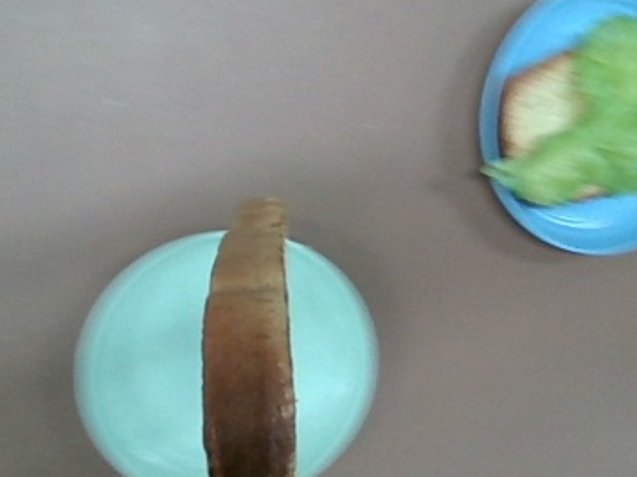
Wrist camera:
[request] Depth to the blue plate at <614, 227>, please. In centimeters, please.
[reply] The blue plate at <614, 227> sits about 53.6 centimeters away.
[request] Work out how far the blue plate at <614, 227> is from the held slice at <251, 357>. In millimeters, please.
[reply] Approximately 466 millimeters.
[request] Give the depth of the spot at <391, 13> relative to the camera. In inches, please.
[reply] Estimated at 19.1 inches.
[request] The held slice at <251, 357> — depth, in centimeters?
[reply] The depth is 13.7 centimeters.
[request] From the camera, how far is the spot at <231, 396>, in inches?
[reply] 5.3 inches, roughly.
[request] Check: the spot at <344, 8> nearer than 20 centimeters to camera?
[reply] Nope
